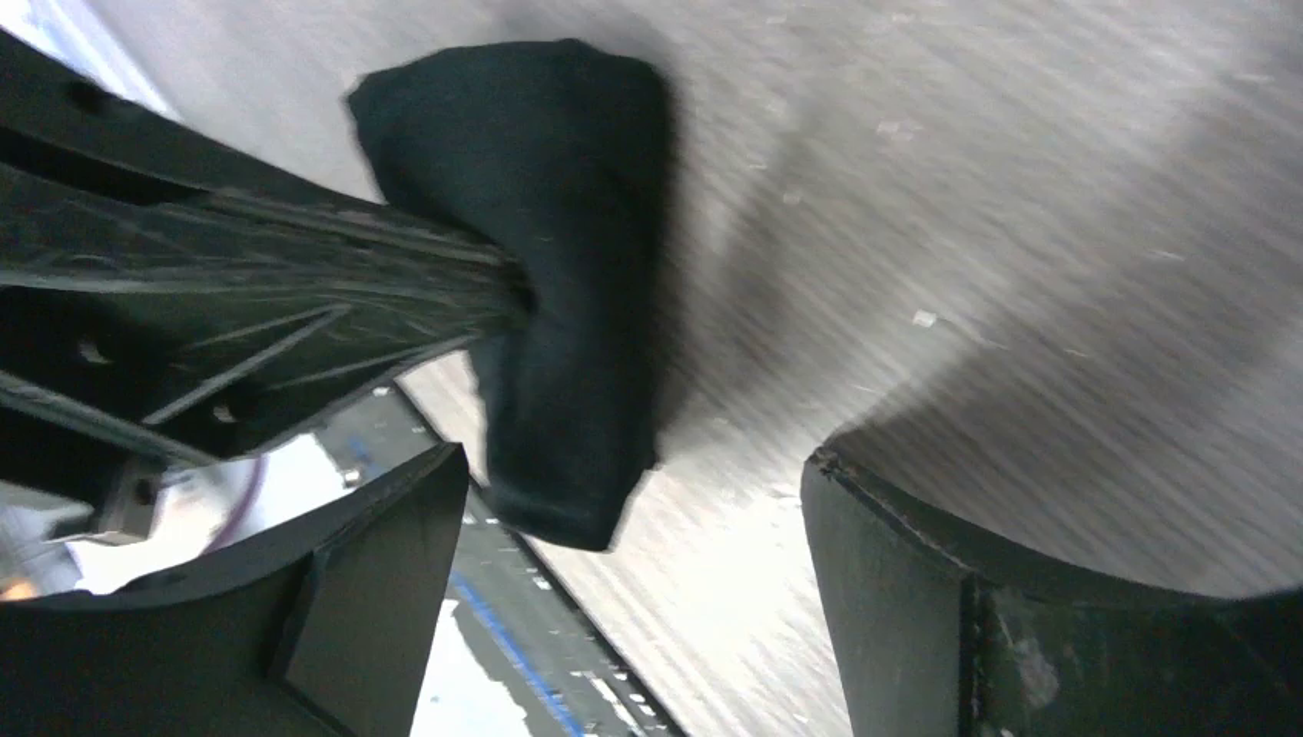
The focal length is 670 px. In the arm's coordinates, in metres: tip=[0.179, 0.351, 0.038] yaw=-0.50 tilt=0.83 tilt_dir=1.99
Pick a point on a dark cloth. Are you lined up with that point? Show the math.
Dark cloth: pixel (518, 131)
Where the gripper would land, going straight down: (630, 457)
Error right in the picture ≈ -0.025 m
Error up in the picture ≈ 0.068 m
Picture right, in the arm's axes = (cos(yaw), sin(yaw)) = (cos(-0.50), sin(-0.50)) = (0.878, -0.479)
Picture up, in the arm's axes = (-sin(yaw), cos(yaw)) = (0.479, 0.878)
Move = error right × picture right + error up × picture up = -0.025 × (0.878, -0.479) + 0.068 × (0.479, 0.878) = (0.011, 0.072) m
Goal = tip + move = (0.179, 0.351) + (0.011, 0.072) = (0.190, 0.423) m
Length of the move = √(0.011² + 0.072²) = 0.073 m
Lined up (within 0.02 m)? 0.073 ≥ 0.02, so no
